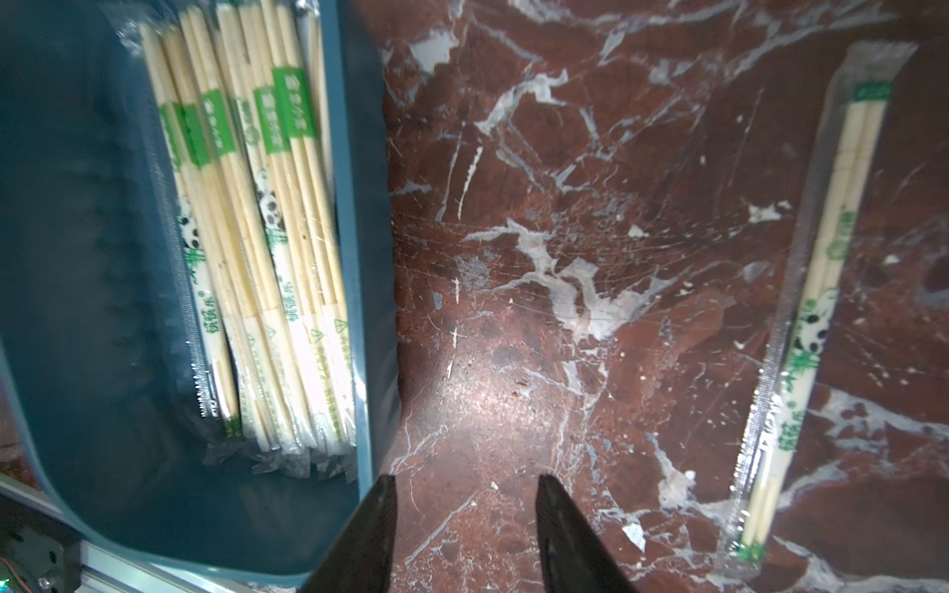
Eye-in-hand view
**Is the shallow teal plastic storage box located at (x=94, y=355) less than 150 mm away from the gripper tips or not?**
No.

